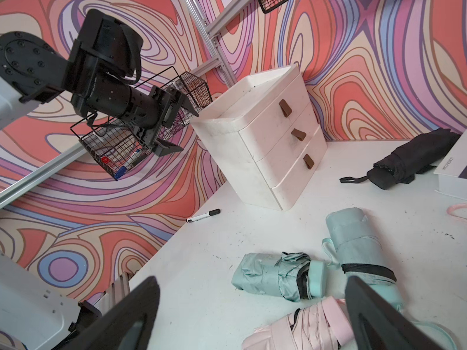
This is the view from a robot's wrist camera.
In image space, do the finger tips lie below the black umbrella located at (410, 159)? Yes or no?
Yes.
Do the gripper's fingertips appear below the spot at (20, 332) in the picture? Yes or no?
No.
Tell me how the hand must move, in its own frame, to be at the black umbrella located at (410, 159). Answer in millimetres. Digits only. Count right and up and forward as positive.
(305, -60, 298)
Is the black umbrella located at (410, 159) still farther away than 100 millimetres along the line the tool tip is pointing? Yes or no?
Yes.
